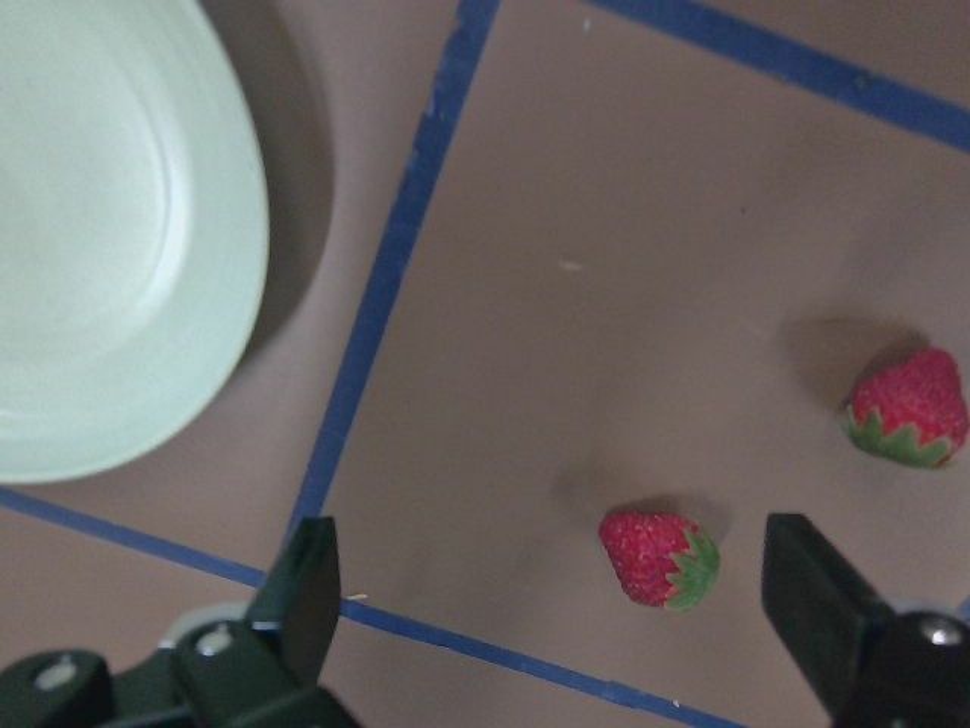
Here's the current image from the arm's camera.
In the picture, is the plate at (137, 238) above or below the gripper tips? Above.
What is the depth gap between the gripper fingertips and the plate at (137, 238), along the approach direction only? About 65mm.
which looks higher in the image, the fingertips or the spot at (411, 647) The fingertips.
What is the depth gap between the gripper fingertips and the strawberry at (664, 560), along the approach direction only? About 66mm.
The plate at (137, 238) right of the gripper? No.
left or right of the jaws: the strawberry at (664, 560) Right.
